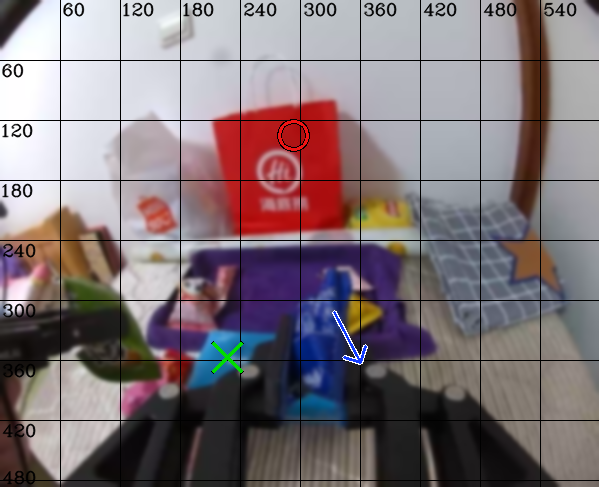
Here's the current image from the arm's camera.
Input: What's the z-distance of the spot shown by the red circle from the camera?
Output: 16.5 in
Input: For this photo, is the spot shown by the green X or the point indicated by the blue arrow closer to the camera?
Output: the point indicated by the blue arrow
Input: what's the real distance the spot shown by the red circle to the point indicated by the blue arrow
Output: 16.1 in
